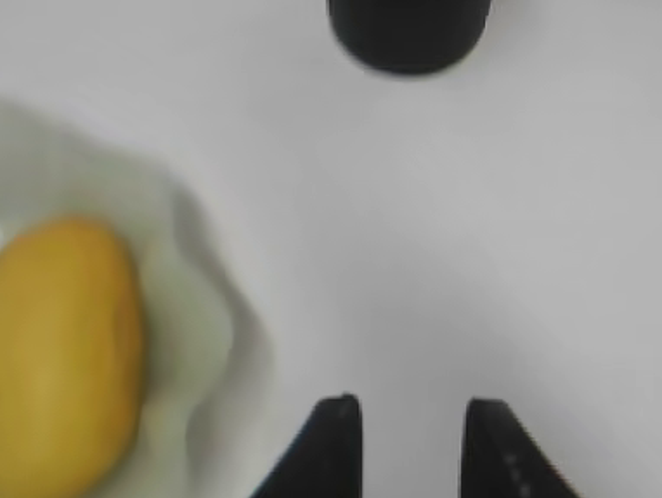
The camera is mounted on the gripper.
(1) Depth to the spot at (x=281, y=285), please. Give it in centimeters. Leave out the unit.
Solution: 38.6
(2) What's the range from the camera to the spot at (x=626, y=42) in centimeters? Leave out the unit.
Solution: 41.4
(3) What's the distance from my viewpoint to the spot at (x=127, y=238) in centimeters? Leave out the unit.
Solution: 38.1
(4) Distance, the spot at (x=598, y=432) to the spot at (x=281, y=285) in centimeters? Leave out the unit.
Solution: 15.3
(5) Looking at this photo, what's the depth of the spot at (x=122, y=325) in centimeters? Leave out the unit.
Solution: 34.9
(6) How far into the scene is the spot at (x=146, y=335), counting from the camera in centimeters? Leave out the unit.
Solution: 36.3
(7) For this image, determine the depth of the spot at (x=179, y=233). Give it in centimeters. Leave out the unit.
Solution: 39.1
